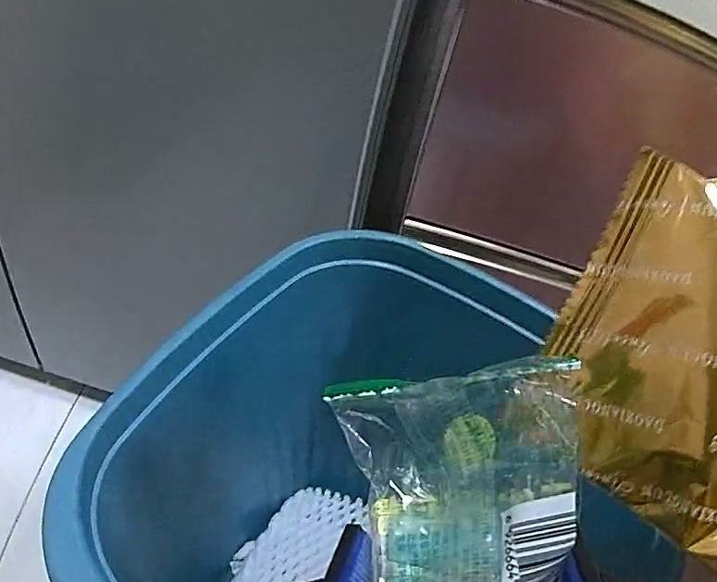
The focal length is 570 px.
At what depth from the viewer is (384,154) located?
0.633 m

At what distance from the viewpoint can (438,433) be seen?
11.8cm

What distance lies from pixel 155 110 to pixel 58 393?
0.640 m

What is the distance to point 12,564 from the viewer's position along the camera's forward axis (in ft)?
2.287

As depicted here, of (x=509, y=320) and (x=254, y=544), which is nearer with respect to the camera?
(x=509, y=320)

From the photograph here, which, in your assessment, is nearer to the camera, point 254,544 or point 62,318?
point 254,544

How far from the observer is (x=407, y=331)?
0.256 m

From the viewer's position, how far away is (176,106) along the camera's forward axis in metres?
0.518

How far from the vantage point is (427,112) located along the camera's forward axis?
1.933ft

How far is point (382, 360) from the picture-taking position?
0.271m

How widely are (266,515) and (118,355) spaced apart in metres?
0.568

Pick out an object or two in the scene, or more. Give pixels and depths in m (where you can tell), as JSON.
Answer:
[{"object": "grey fridge", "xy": [129, 73], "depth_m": 0.502}, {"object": "blue trash bin", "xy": [157, 462], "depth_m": 0.195}, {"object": "clear green-printed wrapper", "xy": [463, 508]}]

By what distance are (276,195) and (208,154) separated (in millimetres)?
81

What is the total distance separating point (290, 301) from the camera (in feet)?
0.783

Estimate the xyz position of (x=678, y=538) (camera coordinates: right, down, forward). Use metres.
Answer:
(0.081, 0.062, 0.119)

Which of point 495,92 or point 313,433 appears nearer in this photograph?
point 313,433

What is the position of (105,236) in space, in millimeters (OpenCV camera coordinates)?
(-309, -76, 646)

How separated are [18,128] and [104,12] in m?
0.193
